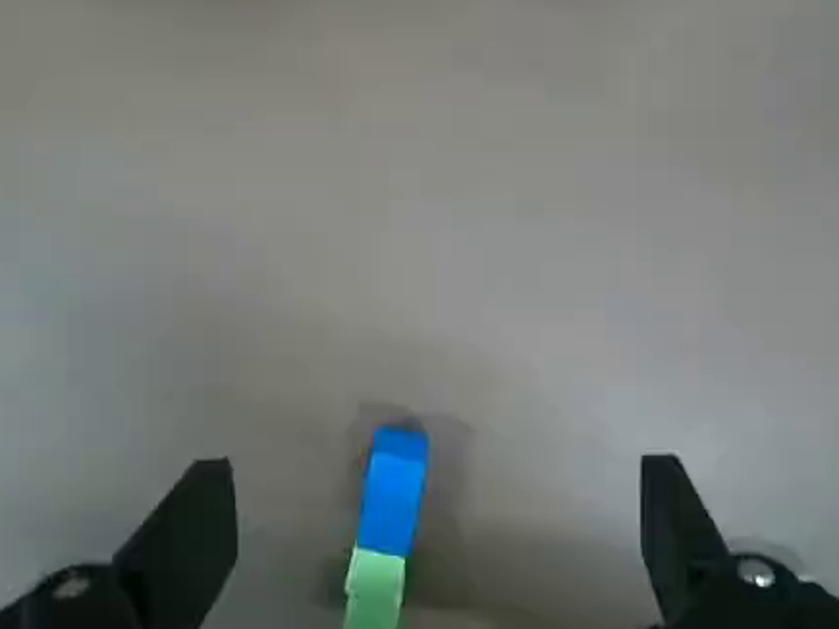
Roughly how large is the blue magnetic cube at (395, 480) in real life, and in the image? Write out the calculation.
Physical span ~ 4.3 cm
Edges: (382, 553), (404, 430)
Span in the image = sqrt((404 - 382)**2 + (553 - 430)**2) = 125 px
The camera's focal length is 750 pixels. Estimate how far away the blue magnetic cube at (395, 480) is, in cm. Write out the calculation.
Depth = focal length * physical span / span in the image = 750 * 4.3 / 125 = 25.8 cm
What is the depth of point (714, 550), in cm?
10.6
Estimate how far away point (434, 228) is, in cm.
26.5
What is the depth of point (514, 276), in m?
0.27
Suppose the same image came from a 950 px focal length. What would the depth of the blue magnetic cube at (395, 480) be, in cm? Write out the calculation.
Depth = focal length * physical span / span in the image = 950 * 4.3 / 125 = 32.7 cm
